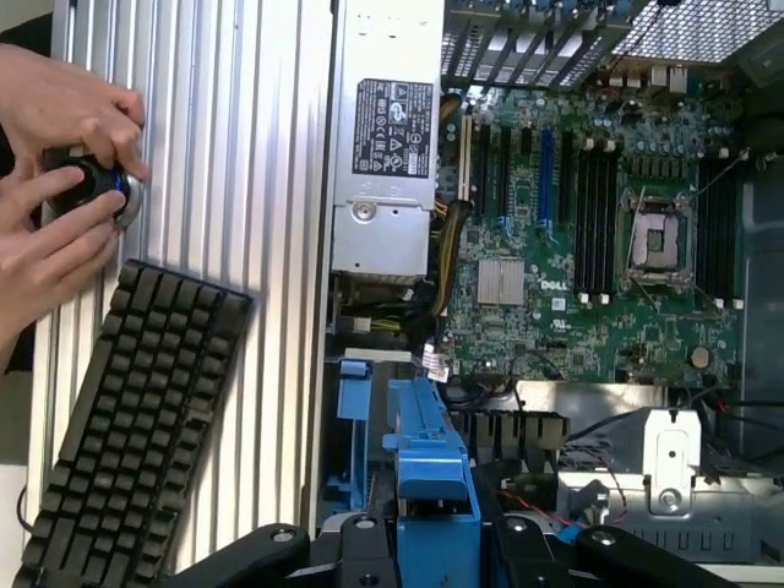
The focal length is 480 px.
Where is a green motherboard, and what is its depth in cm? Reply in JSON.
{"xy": [600, 256], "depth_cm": 47.5}
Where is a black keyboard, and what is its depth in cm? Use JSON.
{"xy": [156, 379], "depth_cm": 44.1}
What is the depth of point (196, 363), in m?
0.45
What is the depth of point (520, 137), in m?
0.48
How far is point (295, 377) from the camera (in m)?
0.48
